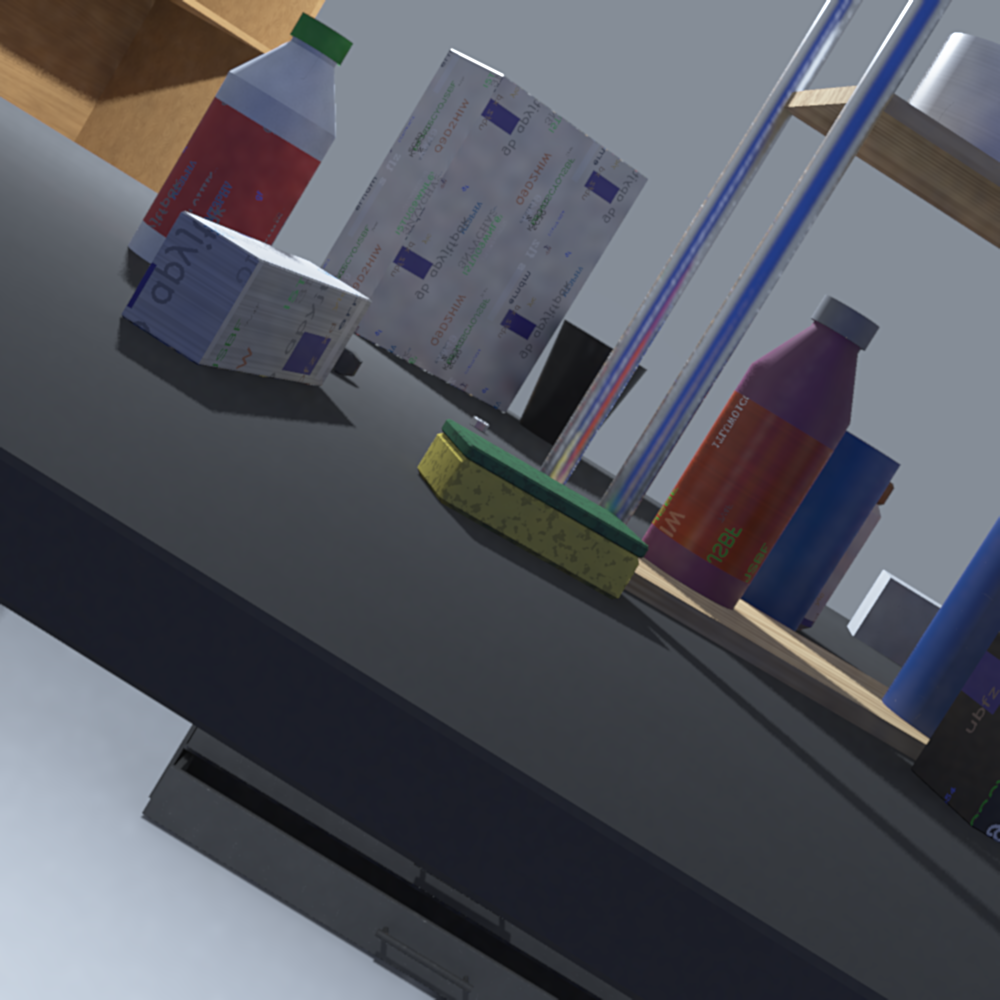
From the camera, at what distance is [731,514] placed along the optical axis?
0.962 meters

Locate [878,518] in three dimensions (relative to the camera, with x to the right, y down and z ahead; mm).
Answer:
(217, 11, 1186)

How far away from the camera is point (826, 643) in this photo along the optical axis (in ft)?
4.062

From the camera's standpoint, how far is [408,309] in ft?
4.642

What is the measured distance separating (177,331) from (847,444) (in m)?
0.427

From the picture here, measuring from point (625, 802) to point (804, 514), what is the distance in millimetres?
615

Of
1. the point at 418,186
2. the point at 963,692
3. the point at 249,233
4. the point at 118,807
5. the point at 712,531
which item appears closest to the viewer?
the point at 963,692

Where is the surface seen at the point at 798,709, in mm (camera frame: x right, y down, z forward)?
(122, 86, 846)

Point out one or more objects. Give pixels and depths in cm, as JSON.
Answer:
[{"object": "bottle", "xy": [761, 457], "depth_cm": 95.9}]

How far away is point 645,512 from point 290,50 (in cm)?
46.9

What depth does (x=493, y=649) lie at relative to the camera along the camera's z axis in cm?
57.0

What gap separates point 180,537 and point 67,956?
5.781ft

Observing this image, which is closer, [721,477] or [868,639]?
[721,477]

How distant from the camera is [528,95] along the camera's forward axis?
1.394 metres

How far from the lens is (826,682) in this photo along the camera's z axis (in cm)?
92.1

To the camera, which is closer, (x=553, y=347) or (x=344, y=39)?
(x=344, y=39)

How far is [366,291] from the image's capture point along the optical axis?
4.577 feet

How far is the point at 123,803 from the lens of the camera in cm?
265.1
